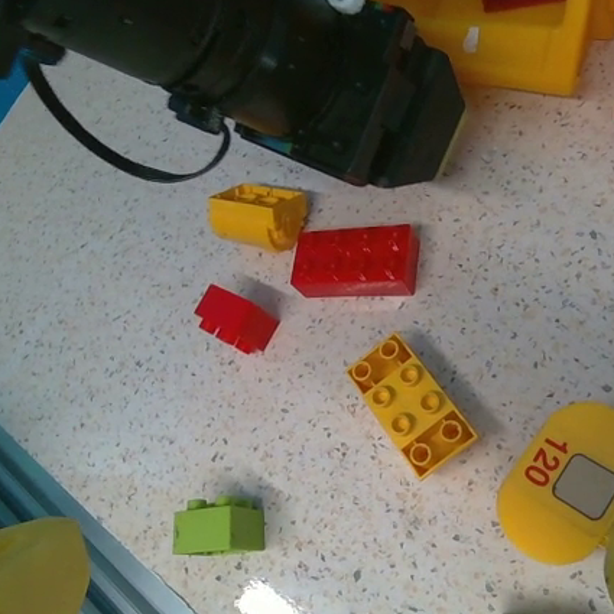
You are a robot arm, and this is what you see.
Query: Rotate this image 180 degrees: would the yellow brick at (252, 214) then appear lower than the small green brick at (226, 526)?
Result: Yes
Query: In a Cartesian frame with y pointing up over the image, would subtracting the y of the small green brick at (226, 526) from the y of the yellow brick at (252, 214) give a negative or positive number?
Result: Positive
